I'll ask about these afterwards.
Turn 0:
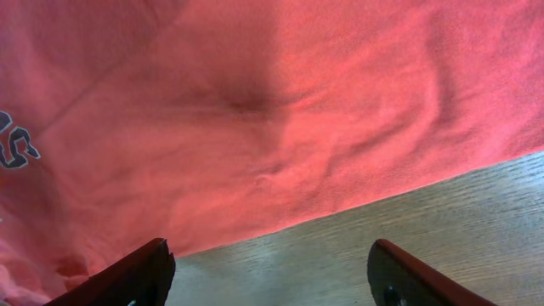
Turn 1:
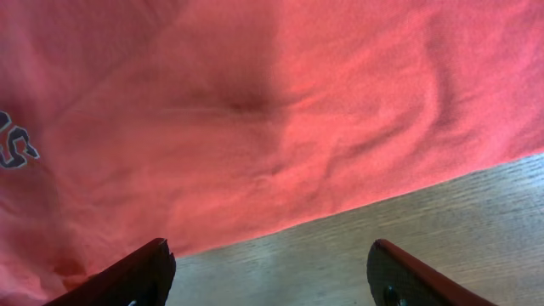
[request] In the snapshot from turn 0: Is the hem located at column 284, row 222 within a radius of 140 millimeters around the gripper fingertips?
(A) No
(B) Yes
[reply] (B)
